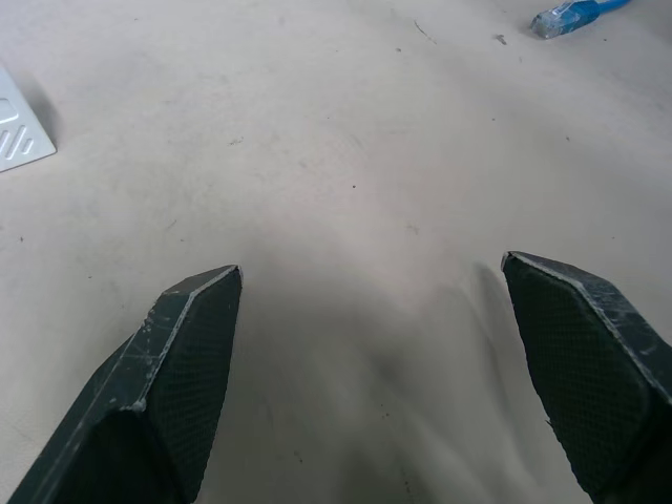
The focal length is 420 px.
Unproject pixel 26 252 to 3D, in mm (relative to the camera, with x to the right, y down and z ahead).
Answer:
(-79, 0, 105)

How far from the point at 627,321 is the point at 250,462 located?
75 mm

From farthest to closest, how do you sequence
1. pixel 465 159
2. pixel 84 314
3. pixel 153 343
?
pixel 465 159
pixel 84 314
pixel 153 343

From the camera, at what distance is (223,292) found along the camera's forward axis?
85 mm

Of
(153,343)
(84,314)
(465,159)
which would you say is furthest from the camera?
(465,159)

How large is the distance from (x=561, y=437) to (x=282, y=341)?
6.1 cm

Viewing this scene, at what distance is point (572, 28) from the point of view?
0.591 ft

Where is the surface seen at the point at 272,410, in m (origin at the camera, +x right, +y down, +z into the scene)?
(-0.014, 0.034, 0.091)

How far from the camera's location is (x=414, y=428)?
9.2 cm

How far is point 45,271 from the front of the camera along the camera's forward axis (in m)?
0.103

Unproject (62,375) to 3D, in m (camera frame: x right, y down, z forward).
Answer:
(-0.061, 0.027, 0.091)

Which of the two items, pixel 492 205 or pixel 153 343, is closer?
pixel 153 343

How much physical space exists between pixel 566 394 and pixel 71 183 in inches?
5.22

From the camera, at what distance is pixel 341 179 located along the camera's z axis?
127 mm

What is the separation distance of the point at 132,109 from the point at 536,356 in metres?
0.136

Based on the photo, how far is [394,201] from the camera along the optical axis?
4.89 inches

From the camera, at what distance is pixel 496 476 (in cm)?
8.9

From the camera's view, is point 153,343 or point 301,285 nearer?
point 153,343

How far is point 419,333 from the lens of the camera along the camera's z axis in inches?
4.07

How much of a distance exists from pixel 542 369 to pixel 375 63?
12.4 cm

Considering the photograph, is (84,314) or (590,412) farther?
(84,314)

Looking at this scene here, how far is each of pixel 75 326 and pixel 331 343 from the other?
0.061 metres

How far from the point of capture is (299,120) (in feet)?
0.454
